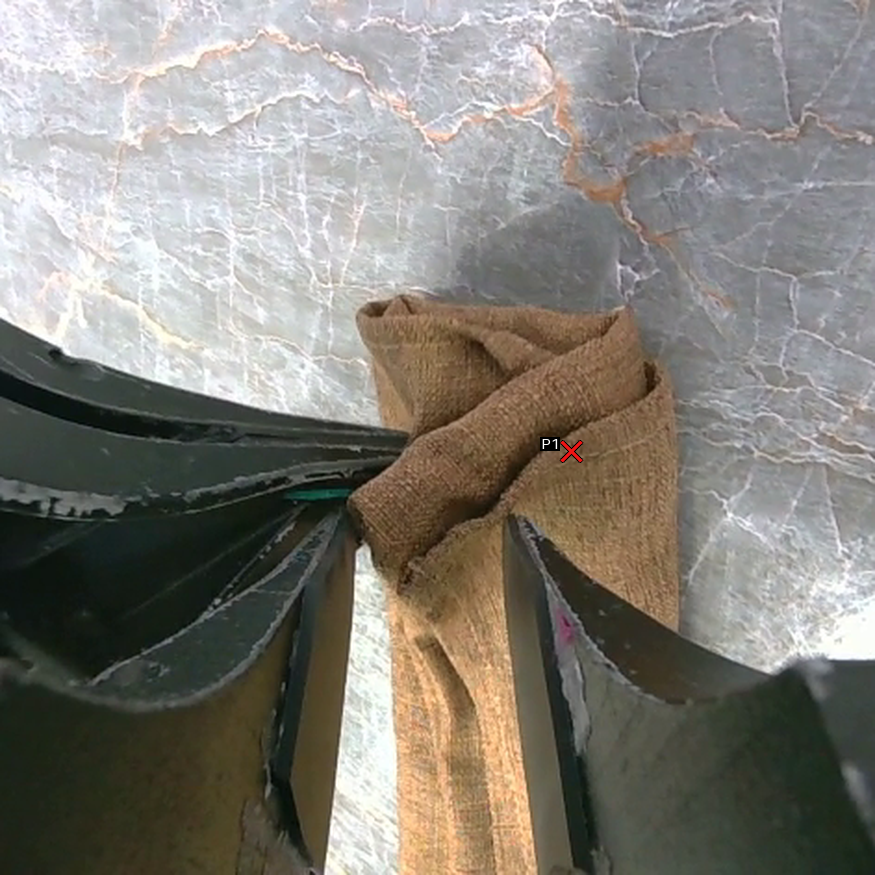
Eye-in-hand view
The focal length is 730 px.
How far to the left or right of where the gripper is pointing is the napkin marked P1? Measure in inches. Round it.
right 1 inch
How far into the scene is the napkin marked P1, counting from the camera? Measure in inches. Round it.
about 6 inches
